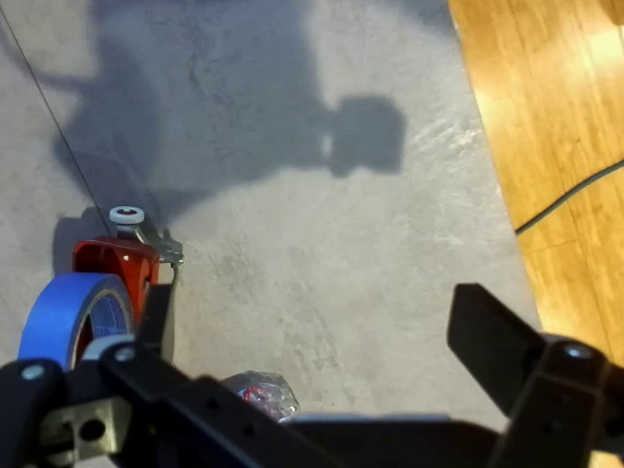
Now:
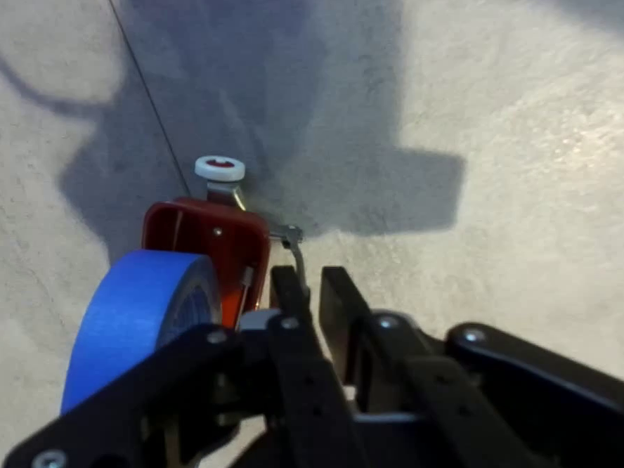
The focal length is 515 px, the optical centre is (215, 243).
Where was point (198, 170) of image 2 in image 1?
[111, 217]
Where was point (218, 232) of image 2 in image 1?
[126, 258]
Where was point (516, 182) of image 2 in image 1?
[315, 218]
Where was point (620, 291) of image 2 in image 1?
[387, 286]
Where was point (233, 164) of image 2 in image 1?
[136, 212]
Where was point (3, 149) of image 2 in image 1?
out of view
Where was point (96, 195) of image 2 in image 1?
[45, 236]
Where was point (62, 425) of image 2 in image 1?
on the gripper
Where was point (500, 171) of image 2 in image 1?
[305, 211]
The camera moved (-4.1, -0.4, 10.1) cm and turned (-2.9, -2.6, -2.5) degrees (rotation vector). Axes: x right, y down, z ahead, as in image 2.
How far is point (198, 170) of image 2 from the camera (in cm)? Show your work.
Same point in image 1: (111, 217)
Lens distortion: small
Corrected for the turn = (111, 217) rotated by (2.9, 2.6, 2.5) degrees = (137, 187)
Shift in x = 137 − 198 = -61 px
Pixels from centre = 137 − 215 = -78 px
Depth = (focal length × move right − pixels from centre × move ahead) / shift = (515 × (-4.1) − (-78) × 10.1) / (-61) = (-2111.5 − (-787.8)) / (-61) = -1323.7 / (-61) = 21.7 cm
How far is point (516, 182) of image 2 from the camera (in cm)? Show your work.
Same point in image 1: (315, 218)
Lens distortion: small
Corrected for the turn = (315, 218) rotated by (2.9, 2.6, 2.5) degrees = (341, 196)
Shift in x = 341 − 516 = -175 px
Pixels from centre = 341 − 215 = 126 px
Depth = (focal length × move right − pixels from centre × move ahead) / shift = (515 × (-4.1) − 126 × 10.1) / (-175) = (-2111.5 − 1272.6) / (-175) = -3384.1 / (-175) = 19.3 cm
